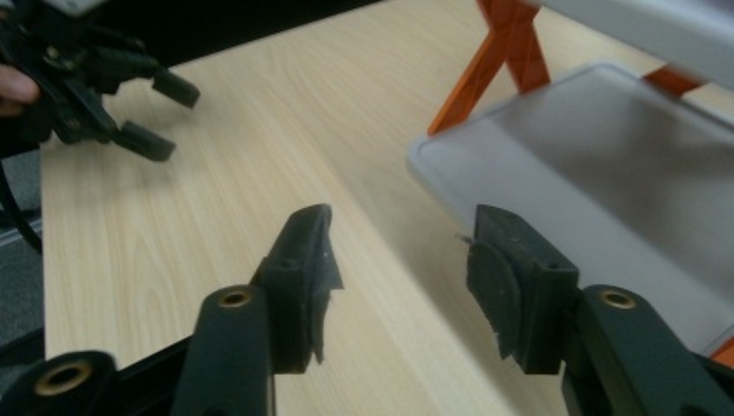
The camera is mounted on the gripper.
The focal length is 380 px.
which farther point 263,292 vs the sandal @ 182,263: No sandal in view
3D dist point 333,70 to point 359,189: 0.179 m
